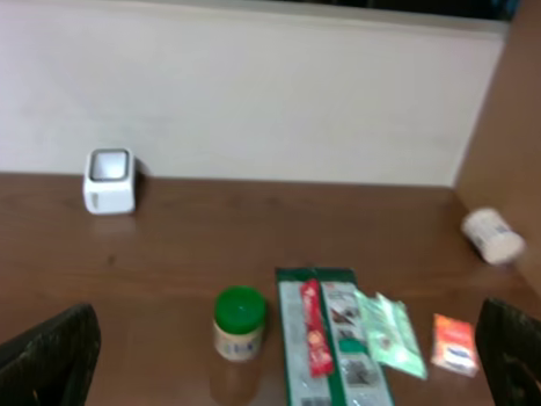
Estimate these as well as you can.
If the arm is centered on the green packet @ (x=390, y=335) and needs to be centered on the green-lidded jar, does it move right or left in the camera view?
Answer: Left
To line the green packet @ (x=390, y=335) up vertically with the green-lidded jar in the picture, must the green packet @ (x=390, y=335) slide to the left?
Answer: Yes
